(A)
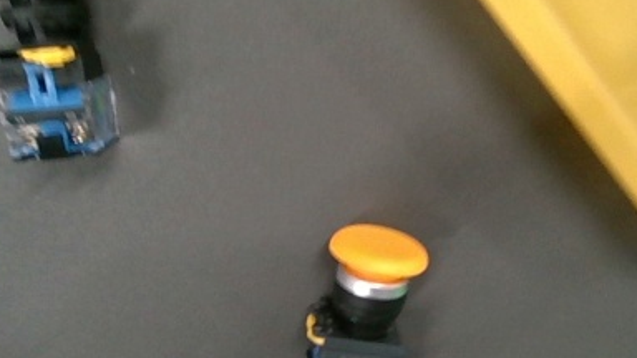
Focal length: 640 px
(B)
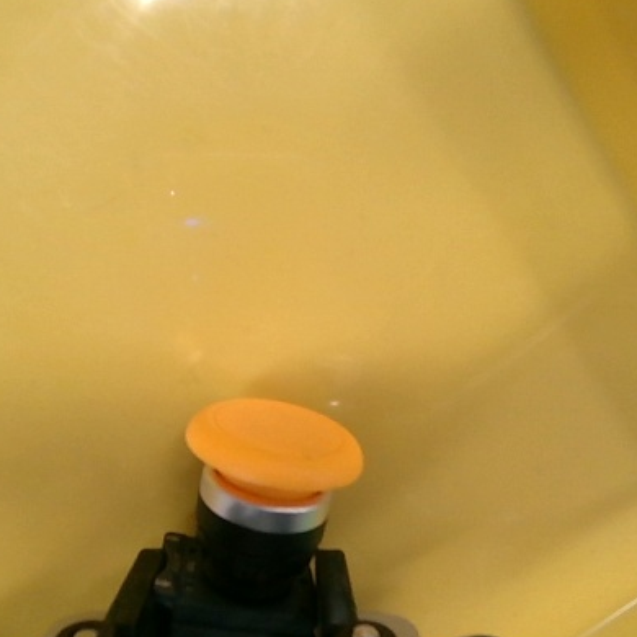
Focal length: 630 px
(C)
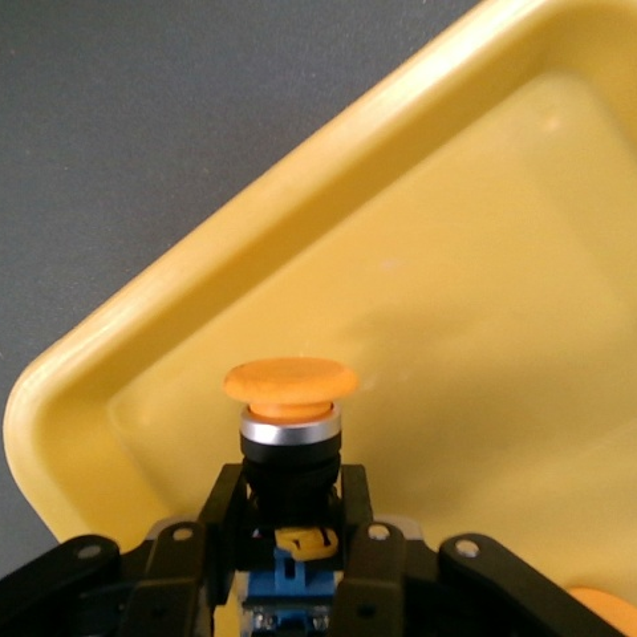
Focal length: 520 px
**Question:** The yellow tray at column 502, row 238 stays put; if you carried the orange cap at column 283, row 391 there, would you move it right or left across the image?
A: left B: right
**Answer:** B

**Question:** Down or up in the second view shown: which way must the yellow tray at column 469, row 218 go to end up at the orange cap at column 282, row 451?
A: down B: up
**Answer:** A

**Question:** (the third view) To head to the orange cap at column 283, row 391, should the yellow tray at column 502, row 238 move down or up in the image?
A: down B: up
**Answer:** A

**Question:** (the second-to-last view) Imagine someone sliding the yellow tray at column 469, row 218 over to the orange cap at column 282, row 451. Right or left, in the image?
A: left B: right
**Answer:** A

